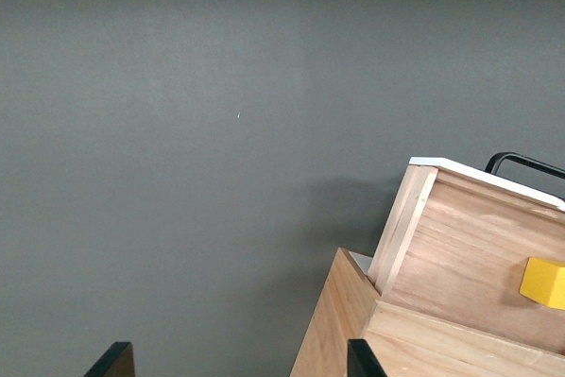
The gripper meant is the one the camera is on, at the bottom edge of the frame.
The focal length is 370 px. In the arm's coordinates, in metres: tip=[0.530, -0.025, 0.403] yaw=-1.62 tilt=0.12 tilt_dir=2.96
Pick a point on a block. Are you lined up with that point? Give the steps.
Block: at (542, 285)
Where the gripper would land: (263, 211)
Error right in the image ≈ 0.340 m
Error up in the image ≈ -0.071 m
Image right, in the arm's axes = (cos(yaw), sin(yaw)) = (cos(-1.62), sin(-1.62)) = (-0.049, -0.999)
Image up, in the arm's axes = (-sin(yaw), cos(yaw)) = (0.999, -0.049)
Move = error right * image right + error up * image up = 0.340 * (-0.049, -0.999) + (-0.071) * (0.999, -0.049) = (-0.088, -0.336) m
Goal = tip + move = (0.530, -0.025) + (-0.088, -0.336) = (0.442, -0.361) m
Distance to move = sqrt((-0.088)^2 + (-0.336)^2) = 0.347 m
Lined up (within 0.02 m)? 0.347 >= 0.02, so no
